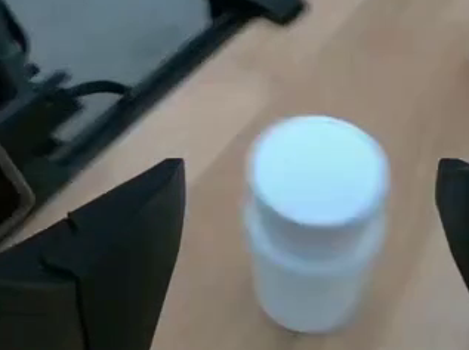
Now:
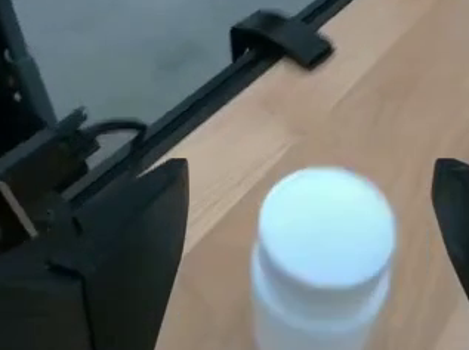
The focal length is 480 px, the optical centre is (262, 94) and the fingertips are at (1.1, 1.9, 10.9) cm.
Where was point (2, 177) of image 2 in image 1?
out of view
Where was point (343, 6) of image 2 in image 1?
out of view
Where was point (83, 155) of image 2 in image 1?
[69, 116]
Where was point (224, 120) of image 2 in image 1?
[205, 78]
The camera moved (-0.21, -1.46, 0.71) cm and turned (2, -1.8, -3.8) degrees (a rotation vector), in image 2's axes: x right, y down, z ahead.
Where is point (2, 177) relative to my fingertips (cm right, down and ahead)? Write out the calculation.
Match in image 1: out of view, so can't triangulate
Depth ≈ 16.1 cm
Right of the camera = (x − centre x) × depth ÷ focal length = (2 − 262) × 16.1 ÷ 480 = -8.7 cm
Down from the camera = (y − centre y) × depth ÷ focal length = (177 − 94) × 16.1 ÷ 480 = 2.8 cm
Offset = (right, down, depth) − fingertips = (-8.7, 2.8, 16.1) − (1.1, 1.9, 10.9) = (-9.8, 0.9, 5.2) cm
Between the fingers? no
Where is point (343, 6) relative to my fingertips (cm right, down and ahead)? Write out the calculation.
Match in image 1: out of view, so can't triangulate
Depth ≈ 31.7 cm
Right of the camera = (x − centre x) × depth ÷ focal length = (343 − 262) × 31.7 ÷ 480 = 5.3 cm
Down from the camera = (y − centre y) × depth ÷ focal length = (6 − 94) × 31.7 ÷ 480 = -5.8 cm
Offset = (right, down, depth) − fingertips = (5.3, -5.8, 31.7) − (1.1, 1.9, 10.9) = (4.2, -7.7, 20.8) cm
Between the fingers? no
